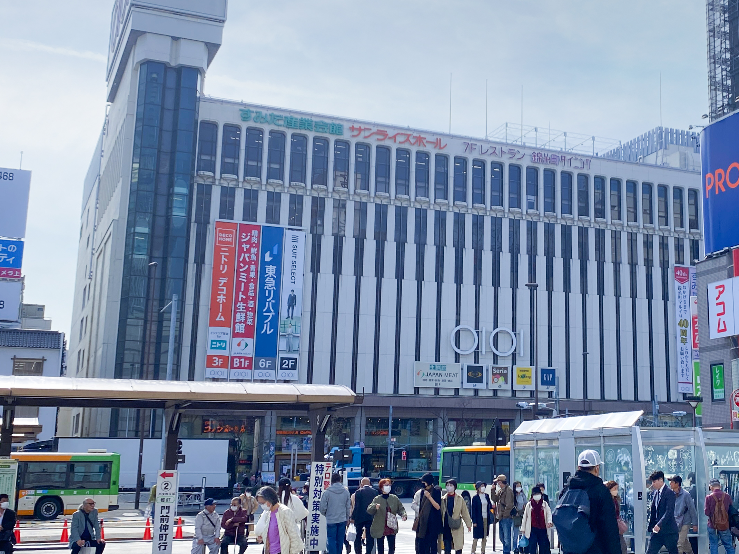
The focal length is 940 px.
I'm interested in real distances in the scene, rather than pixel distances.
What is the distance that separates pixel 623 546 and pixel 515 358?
58306 mm

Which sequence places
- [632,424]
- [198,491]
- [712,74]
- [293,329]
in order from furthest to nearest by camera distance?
[293,329], [712,74], [198,491], [632,424]

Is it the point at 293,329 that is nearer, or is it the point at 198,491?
the point at 198,491

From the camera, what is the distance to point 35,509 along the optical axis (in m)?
36.5

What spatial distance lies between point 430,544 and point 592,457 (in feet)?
28.1

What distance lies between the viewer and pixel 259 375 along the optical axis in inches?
2549

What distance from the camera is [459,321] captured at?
71.6 meters

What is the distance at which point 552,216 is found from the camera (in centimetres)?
7527

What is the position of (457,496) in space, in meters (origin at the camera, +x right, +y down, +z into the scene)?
(1.55, 3.85, 16.56)

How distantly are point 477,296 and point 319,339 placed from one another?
13172 mm

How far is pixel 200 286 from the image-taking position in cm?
6734

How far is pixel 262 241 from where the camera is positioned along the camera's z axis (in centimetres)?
6566

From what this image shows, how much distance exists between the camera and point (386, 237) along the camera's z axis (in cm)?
7124

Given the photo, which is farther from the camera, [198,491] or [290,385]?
[198,491]

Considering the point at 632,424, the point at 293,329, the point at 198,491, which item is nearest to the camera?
the point at 632,424

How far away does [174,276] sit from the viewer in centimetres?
6710

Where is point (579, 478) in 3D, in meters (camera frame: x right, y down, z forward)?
(1.77, 1.70, 7.87)

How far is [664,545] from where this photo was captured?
13.5 meters

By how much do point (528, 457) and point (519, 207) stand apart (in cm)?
5378

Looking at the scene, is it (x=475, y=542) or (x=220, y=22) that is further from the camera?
(x=220, y=22)

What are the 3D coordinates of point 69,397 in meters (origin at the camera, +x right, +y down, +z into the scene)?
(-5.98, 2.41, 19.29)

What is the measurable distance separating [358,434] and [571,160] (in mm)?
28377

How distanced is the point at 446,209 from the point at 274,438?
72.2ft
